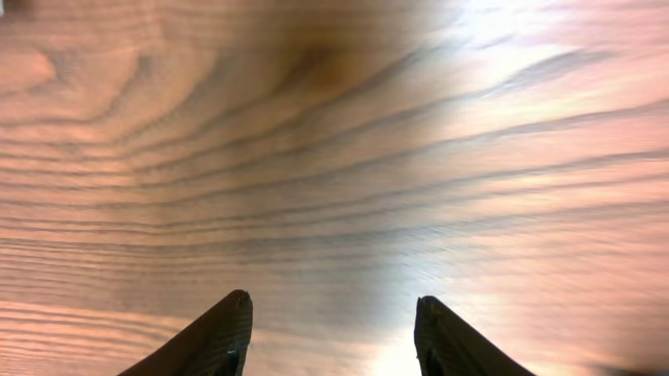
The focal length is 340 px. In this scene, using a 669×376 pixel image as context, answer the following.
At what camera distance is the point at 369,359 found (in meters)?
0.163

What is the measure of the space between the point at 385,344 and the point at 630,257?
0.104 meters

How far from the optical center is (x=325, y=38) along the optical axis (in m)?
0.110

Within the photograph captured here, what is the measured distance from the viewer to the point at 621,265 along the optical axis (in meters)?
0.127

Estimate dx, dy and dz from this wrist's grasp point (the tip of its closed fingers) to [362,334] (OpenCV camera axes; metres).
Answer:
(0.013, 0.034, 0.062)

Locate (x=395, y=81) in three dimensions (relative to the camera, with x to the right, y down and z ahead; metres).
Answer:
(0.020, -0.036, 0.112)

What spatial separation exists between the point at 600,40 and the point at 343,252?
0.111m

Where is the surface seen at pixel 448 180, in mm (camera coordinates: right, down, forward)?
(41, -3, 123)

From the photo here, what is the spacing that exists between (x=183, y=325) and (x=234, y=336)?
109 mm

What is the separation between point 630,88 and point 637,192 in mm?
37

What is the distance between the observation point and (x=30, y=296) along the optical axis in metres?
0.176

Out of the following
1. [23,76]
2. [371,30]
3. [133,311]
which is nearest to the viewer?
[371,30]

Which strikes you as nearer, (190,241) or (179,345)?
(179,345)

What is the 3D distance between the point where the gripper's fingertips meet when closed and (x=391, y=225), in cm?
4.8

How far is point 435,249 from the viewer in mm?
135

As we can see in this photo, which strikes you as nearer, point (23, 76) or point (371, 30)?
point (371, 30)

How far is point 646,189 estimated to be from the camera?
115mm

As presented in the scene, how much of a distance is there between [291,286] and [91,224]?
9.5 centimetres

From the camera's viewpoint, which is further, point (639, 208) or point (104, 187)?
point (104, 187)

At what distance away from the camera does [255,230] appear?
142 mm

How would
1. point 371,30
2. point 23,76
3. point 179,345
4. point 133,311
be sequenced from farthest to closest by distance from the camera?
point 133,311 > point 23,76 > point 371,30 > point 179,345

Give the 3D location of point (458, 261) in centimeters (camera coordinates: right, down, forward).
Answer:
(4.9, 2.9, 13.6)

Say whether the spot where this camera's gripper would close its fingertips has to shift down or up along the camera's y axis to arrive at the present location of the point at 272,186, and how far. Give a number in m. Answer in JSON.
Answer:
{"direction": "up", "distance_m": 0.035}

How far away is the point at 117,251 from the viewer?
6.15 inches

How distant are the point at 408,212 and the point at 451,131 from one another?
3.4 centimetres

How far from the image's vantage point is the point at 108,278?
0.164 meters

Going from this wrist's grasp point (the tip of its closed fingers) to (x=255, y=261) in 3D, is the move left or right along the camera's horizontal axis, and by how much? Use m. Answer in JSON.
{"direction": "left", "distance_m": 0.034}
